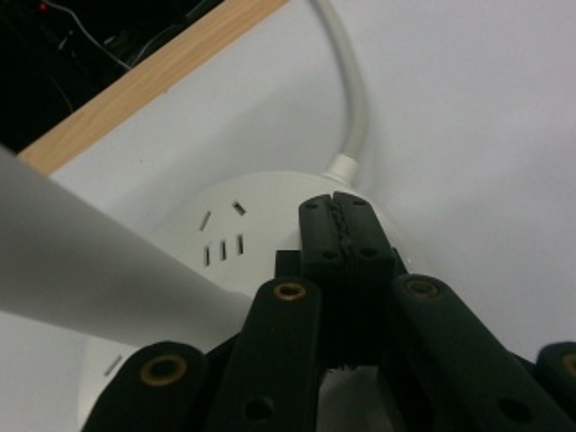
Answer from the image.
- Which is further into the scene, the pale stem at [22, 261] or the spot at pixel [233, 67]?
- the spot at pixel [233, 67]
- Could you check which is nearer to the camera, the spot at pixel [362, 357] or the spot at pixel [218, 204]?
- the spot at pixel [362, 357]
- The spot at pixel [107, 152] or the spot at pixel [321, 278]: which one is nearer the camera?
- the spot at pixel [321, 278]
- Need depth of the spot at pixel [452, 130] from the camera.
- 5.9in
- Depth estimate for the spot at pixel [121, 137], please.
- 9.7in
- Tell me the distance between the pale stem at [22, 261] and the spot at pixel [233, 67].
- 7.7in
